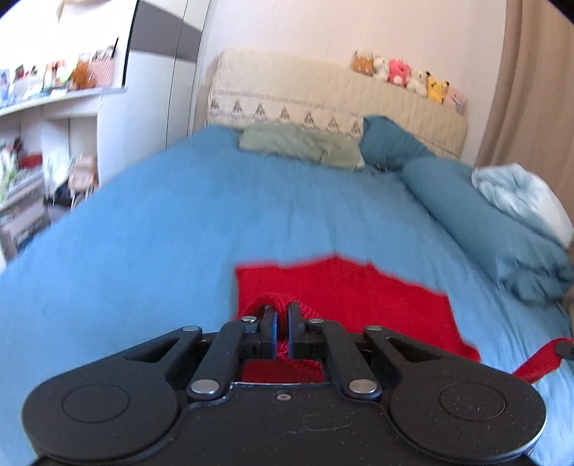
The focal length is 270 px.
depth of the red knit sweater at pixel (352, 298) (inches) = 19
camera range to the rolled blue duvet at pixel (477, 215) (inches) = 28
farthest of the surface at (295, 196) and the blue bedspread at pixel (151, 244) = surface at (295, 196)
measured depth of the surface at (123, 202) (inches) = 23
the surface at (413, 121) range from camera (inches) = 58
depth at the surface at (306, 295) (inches) = 18
